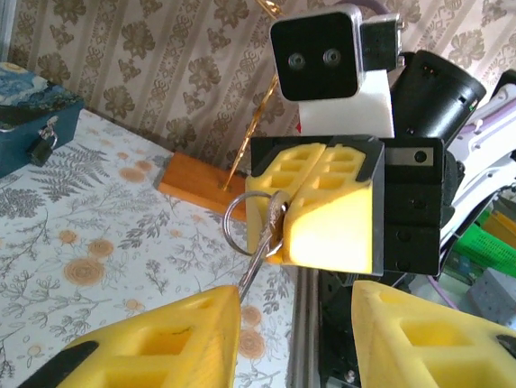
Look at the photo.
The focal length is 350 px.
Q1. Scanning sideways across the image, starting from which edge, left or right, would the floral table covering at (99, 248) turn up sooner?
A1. left

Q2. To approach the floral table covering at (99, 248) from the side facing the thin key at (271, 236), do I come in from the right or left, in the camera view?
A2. right

